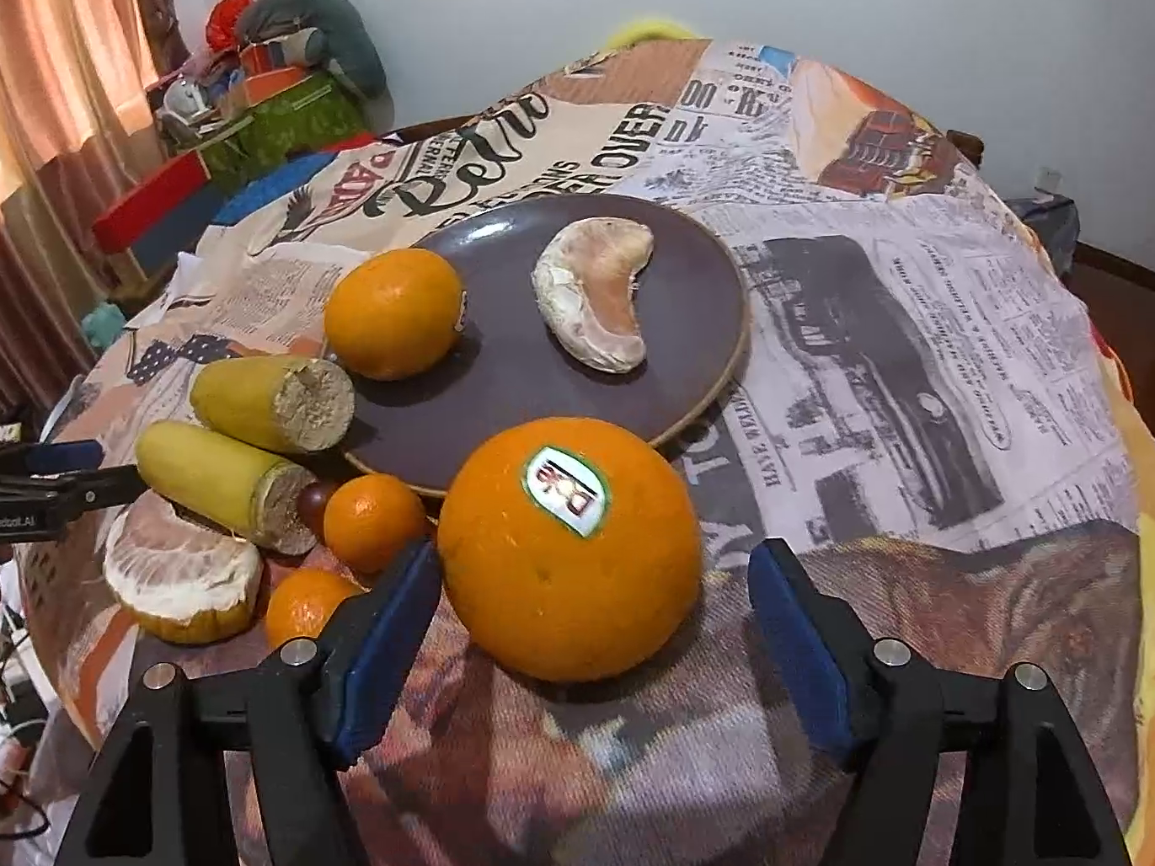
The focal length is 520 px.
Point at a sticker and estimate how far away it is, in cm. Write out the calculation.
Location: (562, 485)
Edges: (529, 460), (604, 515)
Size in the image = √((604 − 529)² + (515 − 460)²) = 93 px
Actual size ≈ 2.0 cm
Distance from the camera = focal length × actual size / size in the image = 520 × 2.0 / 93 = 11.2 cm
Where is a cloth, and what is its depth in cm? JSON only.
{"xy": [927, 417], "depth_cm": 17.6}
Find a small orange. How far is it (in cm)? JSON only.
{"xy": [375, 515], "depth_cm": 14.2}
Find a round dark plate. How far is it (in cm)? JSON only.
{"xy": [510, 371], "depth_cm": 21.7}
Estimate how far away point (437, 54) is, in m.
1.268
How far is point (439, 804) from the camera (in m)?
0.102
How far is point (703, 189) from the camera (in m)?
0.328
